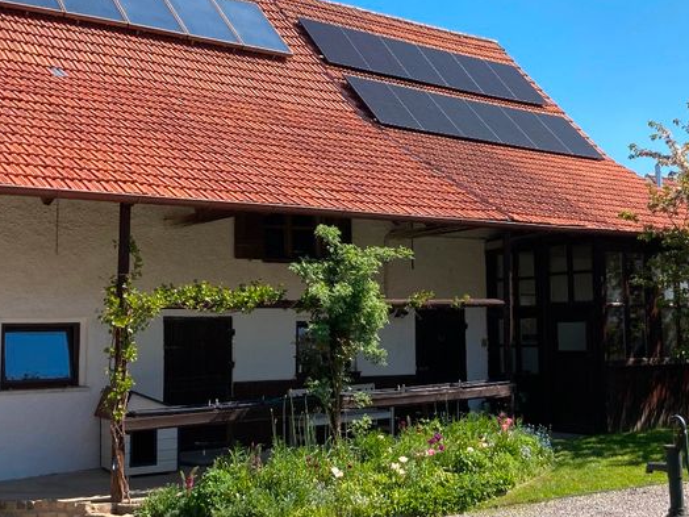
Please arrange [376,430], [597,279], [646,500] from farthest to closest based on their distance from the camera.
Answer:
[597,279] → [376,430] → [646,500]

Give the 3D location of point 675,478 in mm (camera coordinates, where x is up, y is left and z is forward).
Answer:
(-1285, -1932, 5336)

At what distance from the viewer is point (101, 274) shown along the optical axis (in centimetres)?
1223

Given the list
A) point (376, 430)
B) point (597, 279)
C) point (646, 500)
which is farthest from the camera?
point (597, 279)

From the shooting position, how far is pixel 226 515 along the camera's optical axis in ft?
30.1

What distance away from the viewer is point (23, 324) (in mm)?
11772

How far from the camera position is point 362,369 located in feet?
47.6

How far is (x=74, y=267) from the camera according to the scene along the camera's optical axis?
12.0 m

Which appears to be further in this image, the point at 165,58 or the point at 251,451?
the point at 165,58

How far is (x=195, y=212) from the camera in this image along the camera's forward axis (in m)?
12.3

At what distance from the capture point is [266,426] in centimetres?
1290

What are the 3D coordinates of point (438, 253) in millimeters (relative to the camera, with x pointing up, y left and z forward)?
(90, -1590, 15643)

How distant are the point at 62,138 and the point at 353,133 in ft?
15.7

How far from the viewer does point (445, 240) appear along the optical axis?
51.7 feet

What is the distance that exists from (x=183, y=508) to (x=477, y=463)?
3.27 metres

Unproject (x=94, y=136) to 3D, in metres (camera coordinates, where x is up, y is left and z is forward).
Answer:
(1.41, 2.86, 10.96)

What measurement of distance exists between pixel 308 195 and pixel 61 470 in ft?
14.9

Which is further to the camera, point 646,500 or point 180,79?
point 180,79

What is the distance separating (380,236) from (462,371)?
9.54ft

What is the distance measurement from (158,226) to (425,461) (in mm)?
4896

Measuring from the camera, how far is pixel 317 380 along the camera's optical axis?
1100 centimetres

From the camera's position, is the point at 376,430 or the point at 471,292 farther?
the point at 471,292

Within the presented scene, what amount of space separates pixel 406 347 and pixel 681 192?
5040 mm
